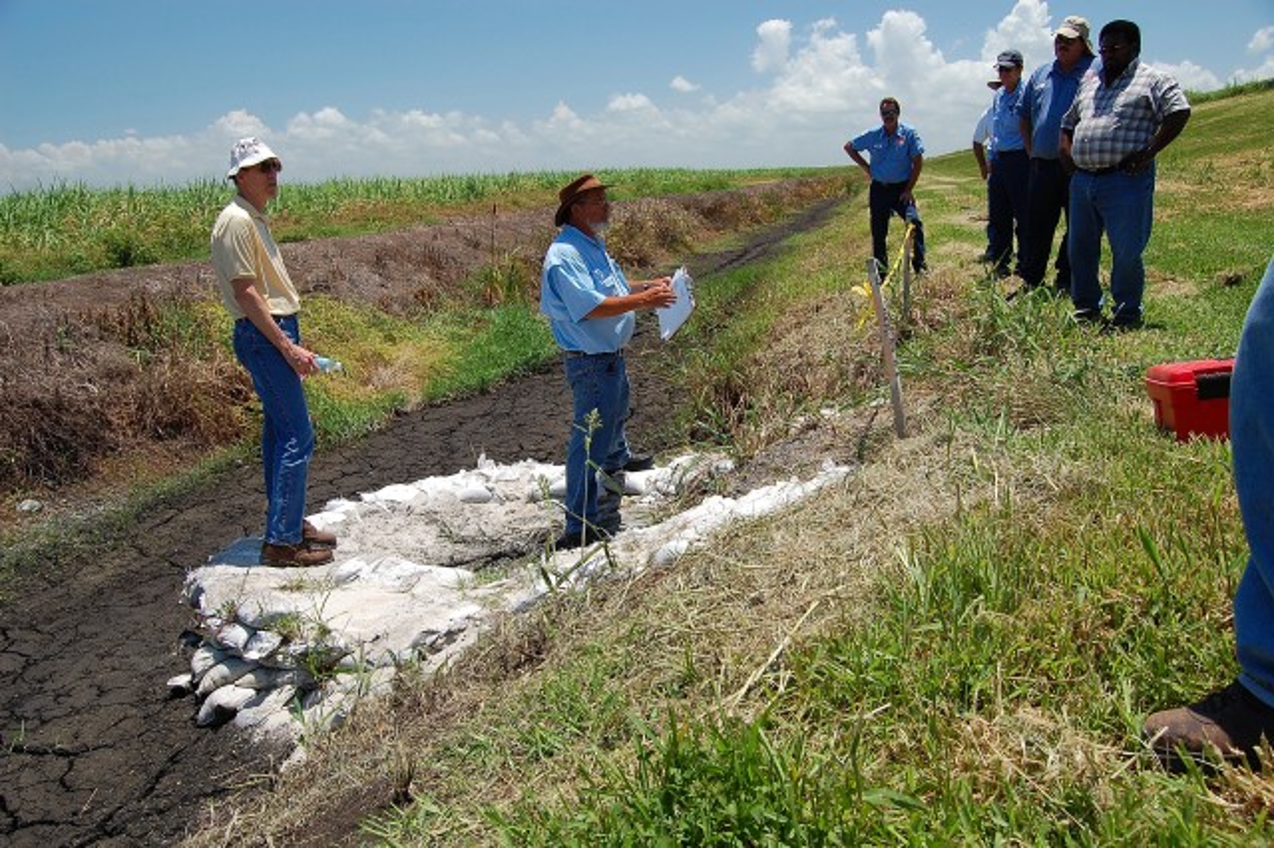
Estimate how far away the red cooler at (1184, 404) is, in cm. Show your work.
Endpoints: (1146, 385), (1230, 385)
True size: about 29.5 cm
Size in the image = 1230 - 1146 = 84 px
Focal length: about 970 px
Depth = focal length * true size / size in the image = 970 * 29.5 / 84 = 340.7 cm
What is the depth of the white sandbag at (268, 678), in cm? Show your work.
Endpoints: (236, 680), (313, 680)
True size: about 32.6 cm
Size in the image = 313 - 236 = 77 px
Depth = focal length * true size / size in the image = 970 * 32.6 / 77 = 410.7 cm
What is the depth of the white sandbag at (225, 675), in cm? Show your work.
Endpoints: (195, 694), (255, 664)
True size: about 29.1 cm
Size in the image = sqrt((255 - 195)^2 + (694 - 664)^2) = 67 px
Depth = focal length * true size / size in the image = 970 * 29.1 / 67 = 421.3 cm
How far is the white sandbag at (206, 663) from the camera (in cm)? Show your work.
Endpoints: (192, 680), (224, 652)
True size: about 18.8 cm
Size in the image = sqrt((224 - 192)^2 + (680 - 652)^2) = 43 px
Depth = focal length * true size / size in the image = 970 * 18.8 / 43 = 424.1 cm
